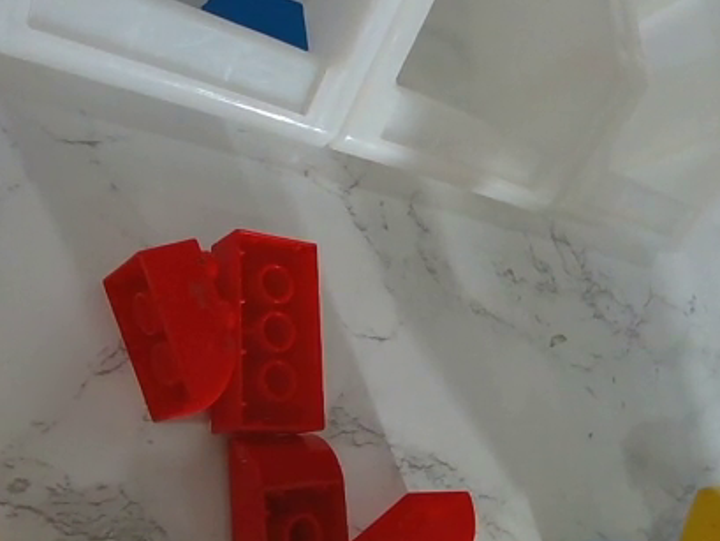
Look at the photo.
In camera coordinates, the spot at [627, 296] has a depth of 40 cm.
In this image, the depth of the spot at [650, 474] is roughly 37 cm.
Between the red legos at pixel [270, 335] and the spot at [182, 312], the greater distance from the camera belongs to the red legos at pixel [270, 335].
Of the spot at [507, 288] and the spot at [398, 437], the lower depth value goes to the spot at [398, 437].
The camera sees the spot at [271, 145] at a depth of 27 cm.
